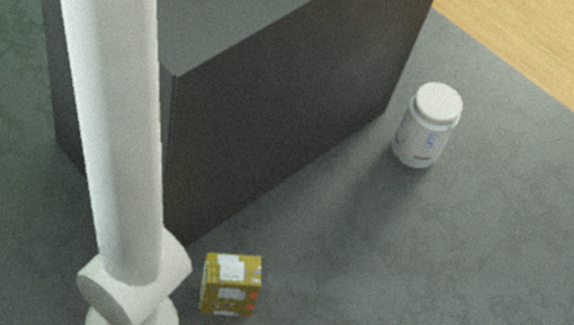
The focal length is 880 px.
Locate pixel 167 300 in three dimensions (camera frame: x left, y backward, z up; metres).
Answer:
(0.141, -1.028, -0.163)

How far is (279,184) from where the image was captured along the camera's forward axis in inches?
46.44

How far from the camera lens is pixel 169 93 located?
794 mm

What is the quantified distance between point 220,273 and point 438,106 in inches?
14.32

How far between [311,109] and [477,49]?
1.379 ft

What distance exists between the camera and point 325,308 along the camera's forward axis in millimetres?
1095

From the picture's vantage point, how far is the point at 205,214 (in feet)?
3.497

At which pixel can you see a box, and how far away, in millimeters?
(229, 285), 995 millimeters

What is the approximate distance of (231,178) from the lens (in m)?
1.041

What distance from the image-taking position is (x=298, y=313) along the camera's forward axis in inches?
42.71

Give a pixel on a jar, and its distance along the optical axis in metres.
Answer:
[426, 125], 1.148 metres

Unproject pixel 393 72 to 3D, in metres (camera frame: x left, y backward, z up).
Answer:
(-0.140, -1.171, 0.118)

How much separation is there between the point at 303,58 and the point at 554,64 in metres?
1.645

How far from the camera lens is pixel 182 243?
1085 mm

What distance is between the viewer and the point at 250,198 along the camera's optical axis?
1141mm
